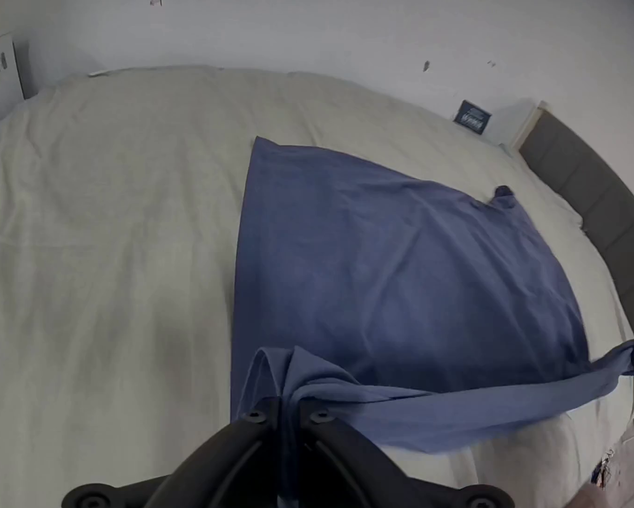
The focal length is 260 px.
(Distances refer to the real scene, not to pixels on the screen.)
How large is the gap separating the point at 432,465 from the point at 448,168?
551 millimetres

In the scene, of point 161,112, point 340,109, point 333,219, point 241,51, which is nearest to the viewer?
point 333,219

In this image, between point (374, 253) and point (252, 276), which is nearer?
point (252, 276)

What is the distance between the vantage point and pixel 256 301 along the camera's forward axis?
0.211 m

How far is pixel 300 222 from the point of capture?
0.281 meters

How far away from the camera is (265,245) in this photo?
0.817 ft

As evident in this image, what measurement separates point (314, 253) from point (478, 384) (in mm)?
215

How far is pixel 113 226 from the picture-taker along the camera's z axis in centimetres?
21.9

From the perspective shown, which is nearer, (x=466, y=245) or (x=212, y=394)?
(x=212, y=394)

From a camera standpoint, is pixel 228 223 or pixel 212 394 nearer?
pixel 212 394

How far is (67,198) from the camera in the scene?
22.4cm

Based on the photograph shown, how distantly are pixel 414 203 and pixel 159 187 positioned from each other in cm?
33.0

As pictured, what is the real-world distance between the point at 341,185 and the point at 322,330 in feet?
0.658

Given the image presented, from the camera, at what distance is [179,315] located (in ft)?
0.614

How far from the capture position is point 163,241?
22.5 cm

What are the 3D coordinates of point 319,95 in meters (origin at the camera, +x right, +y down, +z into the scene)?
(0.015, -0.410, 0.618)

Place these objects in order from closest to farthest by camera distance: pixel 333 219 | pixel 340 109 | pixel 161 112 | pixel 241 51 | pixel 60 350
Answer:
pixel 60 350, pixel 333 219, pixel 161 112, pixel 340 109, pixel 241 51

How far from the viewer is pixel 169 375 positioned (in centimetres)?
15.7

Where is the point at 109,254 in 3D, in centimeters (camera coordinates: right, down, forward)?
(-19.5, -0.4, 20.0)

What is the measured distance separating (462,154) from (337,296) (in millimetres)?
641

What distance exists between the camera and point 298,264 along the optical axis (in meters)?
0.245

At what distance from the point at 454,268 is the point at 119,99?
2.360 ft

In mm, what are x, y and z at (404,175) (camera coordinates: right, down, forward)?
(145, -130, 413)
